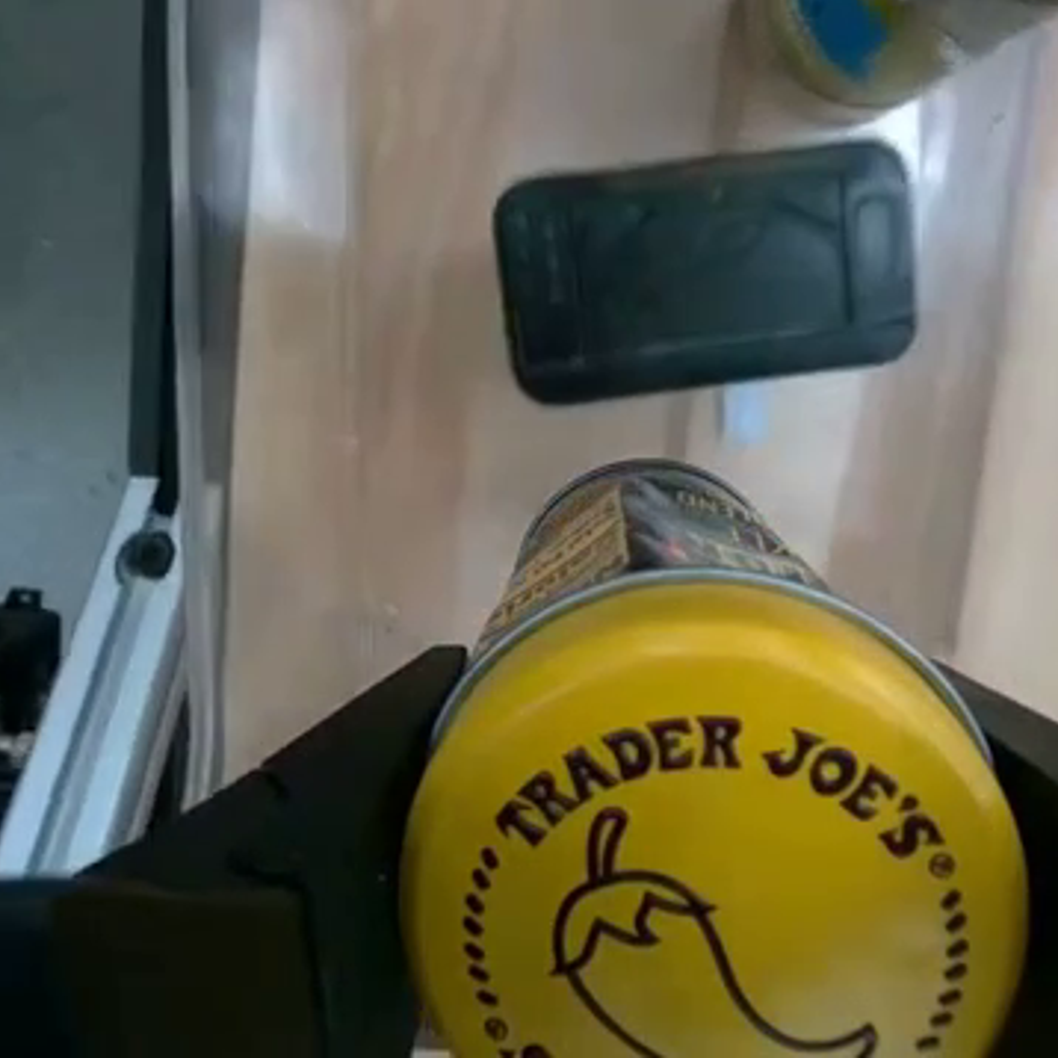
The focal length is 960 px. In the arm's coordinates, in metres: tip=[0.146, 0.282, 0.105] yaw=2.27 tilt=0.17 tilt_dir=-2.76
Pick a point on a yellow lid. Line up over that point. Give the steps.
Yellow lid: at (713, 867)
Spot straight below the gripper: (685, 694)
Offset right in the picture ≈ -0.004 m
Offset up in the picture ≈ 0.002 m
Picture right, in the arm's axes = (cos(yaw), sin(yaw)) = (cos(2.27), sin(2.27)) = (-0.644, 0.765)
Picture up, in the arm's axes = (-sin(yaw), cos(yaw)) = (-0.765, -0.644)
Move = offset right × picture right + offset up × picture up = -0.004 × (-0.644, 0.765) + 0.002 × (-0.765, -0.644) = (0.001, -0.004) m
New position = tip + move = (0.146, 0.282) + (0.001, -0.004) = (0.147, 0.278) m
Length of the move = √(0.001² + (-0.004)²) = 0.004 m
Already lined up (within 0.02 m)? 0.004 < 0.02, so yes
